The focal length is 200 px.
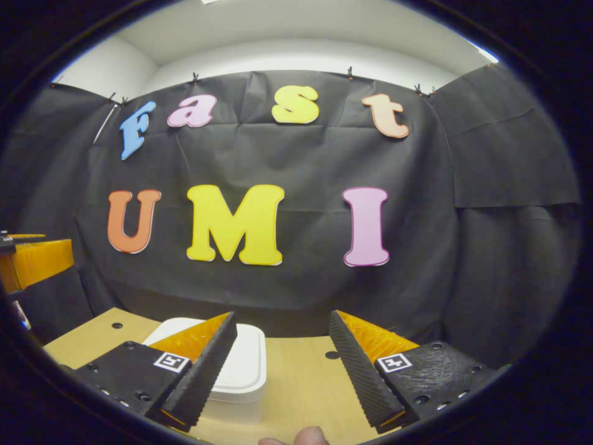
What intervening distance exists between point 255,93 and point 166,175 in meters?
0.560

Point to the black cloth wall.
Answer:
[475,259]

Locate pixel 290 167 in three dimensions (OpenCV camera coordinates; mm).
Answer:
(-19, -220, 676)

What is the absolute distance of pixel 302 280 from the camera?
637mm

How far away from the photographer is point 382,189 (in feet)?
2.116

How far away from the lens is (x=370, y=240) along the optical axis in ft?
2.048

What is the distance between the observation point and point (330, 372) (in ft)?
1.456

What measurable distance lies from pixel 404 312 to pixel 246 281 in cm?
64.7

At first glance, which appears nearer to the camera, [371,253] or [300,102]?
[371,253]

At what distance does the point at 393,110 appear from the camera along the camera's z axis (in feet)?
2.167

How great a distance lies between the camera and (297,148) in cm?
68.0

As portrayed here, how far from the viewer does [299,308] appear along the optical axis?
634 mm

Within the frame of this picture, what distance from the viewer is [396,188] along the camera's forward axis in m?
0.642

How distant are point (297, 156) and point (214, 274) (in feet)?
1.843

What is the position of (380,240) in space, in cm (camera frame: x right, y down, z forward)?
(28.3, 6.5, 62.3)

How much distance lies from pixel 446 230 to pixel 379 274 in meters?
0.366

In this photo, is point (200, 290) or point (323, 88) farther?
point (323, 88)
